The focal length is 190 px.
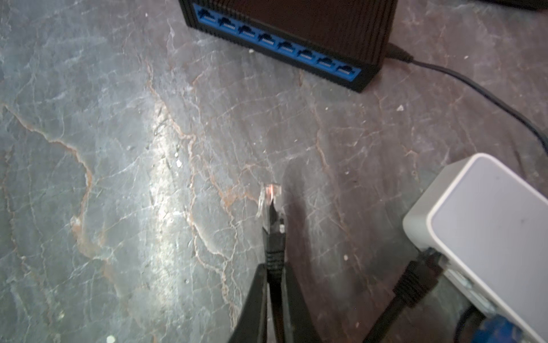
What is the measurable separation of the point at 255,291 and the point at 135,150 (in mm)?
114

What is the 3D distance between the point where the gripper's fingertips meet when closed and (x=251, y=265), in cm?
3.2

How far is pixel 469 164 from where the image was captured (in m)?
0.123

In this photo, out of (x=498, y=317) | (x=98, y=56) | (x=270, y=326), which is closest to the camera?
(x=270, y=326)

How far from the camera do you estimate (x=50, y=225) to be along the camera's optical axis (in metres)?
0.117

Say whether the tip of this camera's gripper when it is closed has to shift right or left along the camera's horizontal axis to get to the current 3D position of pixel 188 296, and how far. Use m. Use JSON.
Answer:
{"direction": "left", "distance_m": 0.049}

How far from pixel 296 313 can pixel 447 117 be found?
17.9 cm

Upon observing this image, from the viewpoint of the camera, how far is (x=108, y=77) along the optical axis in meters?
0.135

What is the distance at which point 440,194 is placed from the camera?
4.72 inches

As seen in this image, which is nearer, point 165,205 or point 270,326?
point 270,326

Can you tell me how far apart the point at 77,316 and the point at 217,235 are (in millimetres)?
88

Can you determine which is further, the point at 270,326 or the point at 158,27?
the point at 158,27

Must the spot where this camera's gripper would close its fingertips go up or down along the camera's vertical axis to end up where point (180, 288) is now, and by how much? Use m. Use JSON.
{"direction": "down", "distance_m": 0.019}

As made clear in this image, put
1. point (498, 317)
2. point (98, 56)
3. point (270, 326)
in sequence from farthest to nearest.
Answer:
point (98, 56)
point (498, 317)
point (270, 326)

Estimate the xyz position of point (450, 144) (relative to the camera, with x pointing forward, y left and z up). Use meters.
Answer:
(0.149, -0.140, 0.016)

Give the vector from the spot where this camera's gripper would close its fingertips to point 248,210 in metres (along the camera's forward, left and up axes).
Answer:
(0.034, 0.014, 0.023)

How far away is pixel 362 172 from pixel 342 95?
0.057m

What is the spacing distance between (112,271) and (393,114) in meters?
0.216

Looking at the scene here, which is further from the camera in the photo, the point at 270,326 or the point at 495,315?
the point at 495,315

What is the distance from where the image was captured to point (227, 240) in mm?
124

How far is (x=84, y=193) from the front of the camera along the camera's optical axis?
121mm

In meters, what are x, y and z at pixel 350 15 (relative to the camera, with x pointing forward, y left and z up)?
(0.129, -0.054, 0.094)

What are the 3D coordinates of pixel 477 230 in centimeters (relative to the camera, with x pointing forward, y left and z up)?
(11.2, -12.1, -3.5)

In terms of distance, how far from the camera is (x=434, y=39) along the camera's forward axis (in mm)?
163

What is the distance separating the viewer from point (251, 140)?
136 mm

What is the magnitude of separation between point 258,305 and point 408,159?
0.462 feet

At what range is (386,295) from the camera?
127 millimetres
